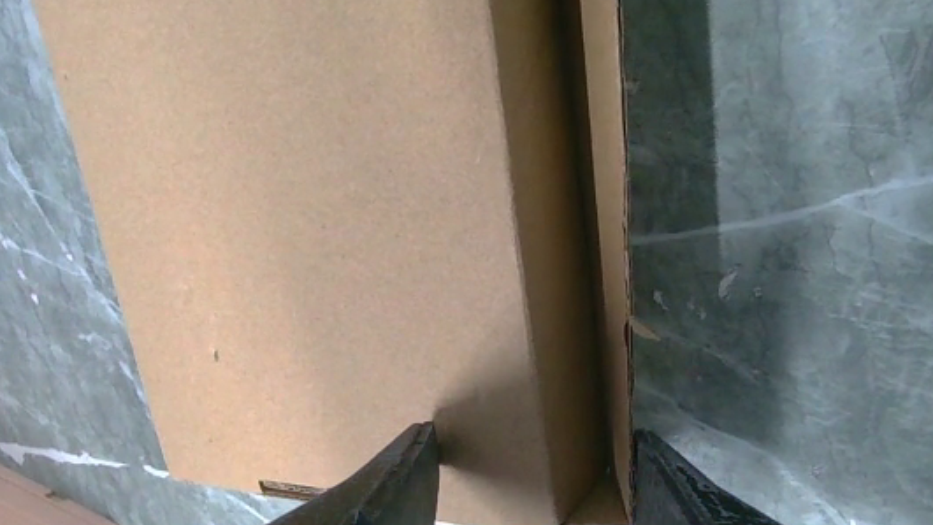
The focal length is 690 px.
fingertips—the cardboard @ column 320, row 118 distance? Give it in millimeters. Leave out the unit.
82
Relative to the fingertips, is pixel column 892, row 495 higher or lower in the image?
lower
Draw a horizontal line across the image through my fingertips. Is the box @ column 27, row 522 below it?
yes
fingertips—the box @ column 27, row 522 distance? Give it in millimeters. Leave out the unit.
271
